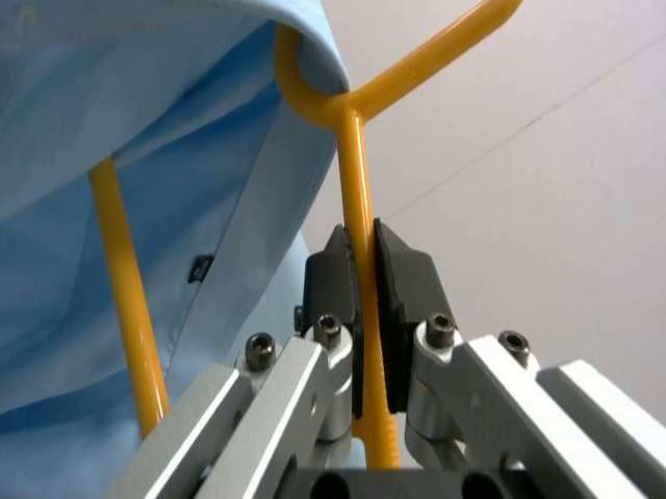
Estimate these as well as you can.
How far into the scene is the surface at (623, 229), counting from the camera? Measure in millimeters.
606
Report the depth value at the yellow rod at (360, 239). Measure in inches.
4.9
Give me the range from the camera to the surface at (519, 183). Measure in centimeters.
65.1
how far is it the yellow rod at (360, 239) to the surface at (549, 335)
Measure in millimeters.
602
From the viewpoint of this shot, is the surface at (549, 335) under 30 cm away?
nope
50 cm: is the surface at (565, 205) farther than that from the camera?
yep
